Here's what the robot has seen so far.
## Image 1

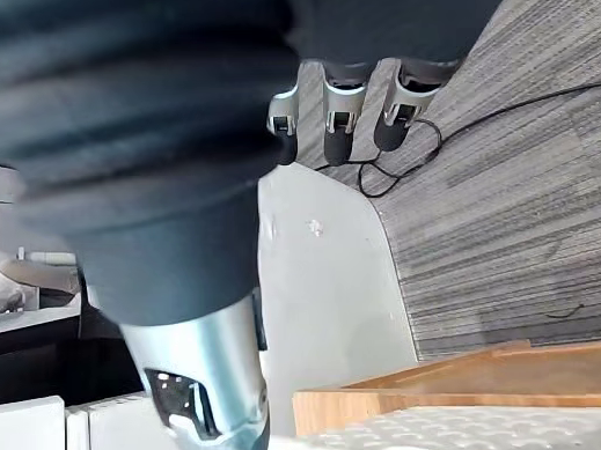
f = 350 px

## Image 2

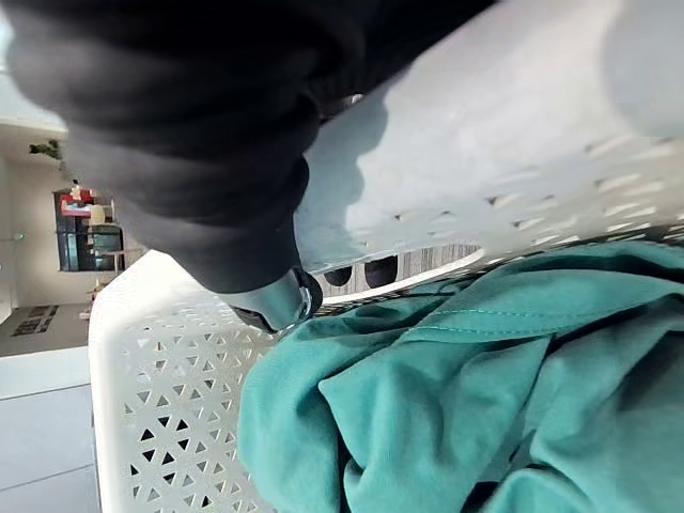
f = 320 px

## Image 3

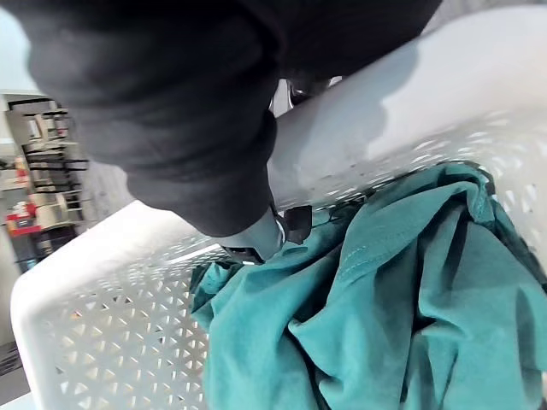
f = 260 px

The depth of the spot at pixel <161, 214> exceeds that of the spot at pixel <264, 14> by 2 in.
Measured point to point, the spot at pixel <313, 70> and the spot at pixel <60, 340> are 8 in apart.
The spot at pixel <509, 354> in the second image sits 4 in from the camera.
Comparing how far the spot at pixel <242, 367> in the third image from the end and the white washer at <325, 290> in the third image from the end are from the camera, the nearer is the spot at pixel <242, 367> in the third image from the end.
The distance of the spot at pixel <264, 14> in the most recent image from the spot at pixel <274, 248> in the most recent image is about 3 in.
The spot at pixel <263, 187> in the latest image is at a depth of 3 in.
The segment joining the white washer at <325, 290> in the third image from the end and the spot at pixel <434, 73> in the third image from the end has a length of 20 in.
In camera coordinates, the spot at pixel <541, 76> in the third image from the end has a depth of 23 in.
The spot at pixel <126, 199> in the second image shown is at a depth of 2 in.
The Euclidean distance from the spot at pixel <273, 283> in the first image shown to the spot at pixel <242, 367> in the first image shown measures 18 in.
